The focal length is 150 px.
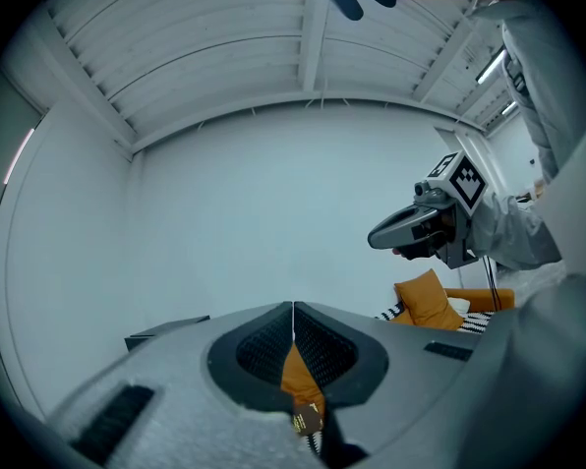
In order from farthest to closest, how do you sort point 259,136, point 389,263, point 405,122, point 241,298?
point 405,122 > point 259,136 > point 389,263 > point 241,298

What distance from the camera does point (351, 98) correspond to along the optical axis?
127.7 cm

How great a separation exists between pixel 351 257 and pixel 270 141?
112.4 centimetres

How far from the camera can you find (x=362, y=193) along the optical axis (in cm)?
106.7

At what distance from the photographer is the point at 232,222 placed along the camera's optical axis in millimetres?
964

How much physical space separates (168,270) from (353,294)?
1.286 metres

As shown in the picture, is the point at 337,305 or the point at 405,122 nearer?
the point at 337,305

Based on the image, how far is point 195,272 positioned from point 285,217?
0.721 metres

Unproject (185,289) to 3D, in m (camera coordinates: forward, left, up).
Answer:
(0.841, 0.726, -0.378)

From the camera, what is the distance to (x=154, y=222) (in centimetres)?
91.0

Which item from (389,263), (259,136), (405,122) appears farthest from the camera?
(405,122)

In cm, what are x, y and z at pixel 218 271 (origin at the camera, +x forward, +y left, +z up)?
(89.0, 48.1, -24.5)

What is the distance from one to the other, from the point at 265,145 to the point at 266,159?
0.534 feet

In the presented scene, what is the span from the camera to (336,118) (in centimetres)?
123.1

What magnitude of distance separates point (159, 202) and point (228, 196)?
624mm

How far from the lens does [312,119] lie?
1205 mm

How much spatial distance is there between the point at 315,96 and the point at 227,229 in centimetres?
149.0

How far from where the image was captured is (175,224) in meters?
0.927

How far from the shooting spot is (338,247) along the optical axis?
0.970m

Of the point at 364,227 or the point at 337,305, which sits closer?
the point at 337,305

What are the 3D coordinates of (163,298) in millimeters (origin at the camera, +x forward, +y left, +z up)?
(804, 913, -461)

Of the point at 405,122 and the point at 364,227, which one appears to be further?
the point at 405,122

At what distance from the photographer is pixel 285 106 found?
122.3 centimetres
